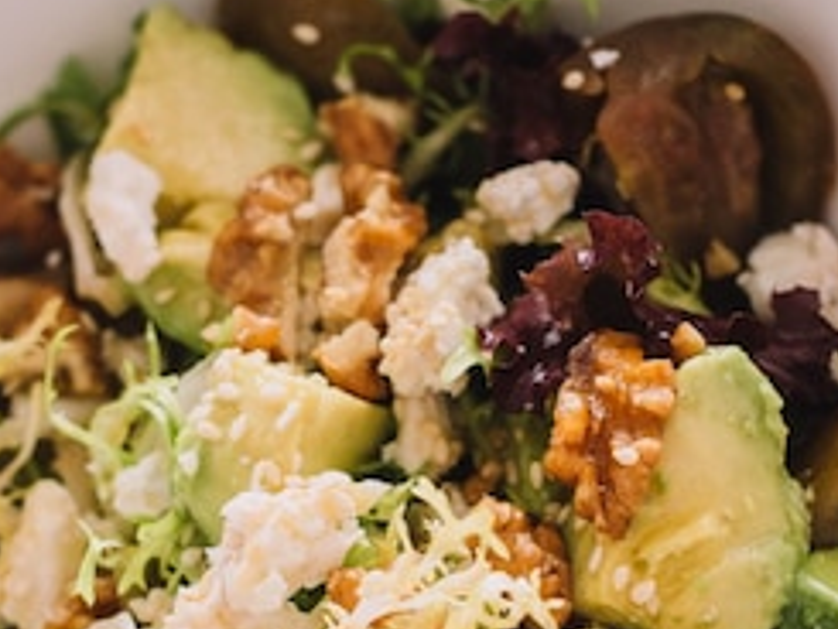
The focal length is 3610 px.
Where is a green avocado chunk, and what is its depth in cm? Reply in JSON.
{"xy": [200, 152], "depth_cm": 53.7}
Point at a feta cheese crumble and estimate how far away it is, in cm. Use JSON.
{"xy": [124, 210], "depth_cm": 53.0}
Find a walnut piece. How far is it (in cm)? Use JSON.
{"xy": [610, 429], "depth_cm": 48.9}
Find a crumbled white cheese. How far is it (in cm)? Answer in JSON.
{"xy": [268, 562], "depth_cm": 49.1}
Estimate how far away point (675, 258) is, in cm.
52.3
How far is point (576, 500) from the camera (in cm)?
49.2
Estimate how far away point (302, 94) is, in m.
0.547
